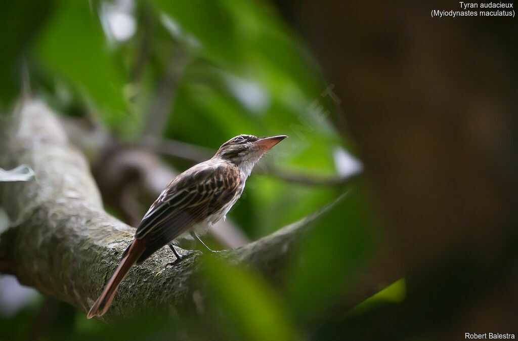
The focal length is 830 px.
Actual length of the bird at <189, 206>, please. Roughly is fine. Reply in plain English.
19 centimetres or so.
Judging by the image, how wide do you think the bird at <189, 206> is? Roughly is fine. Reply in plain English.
Best guess: 6 centimetres.
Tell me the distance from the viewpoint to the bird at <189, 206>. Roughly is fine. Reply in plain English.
Roughly 58 centimetres.
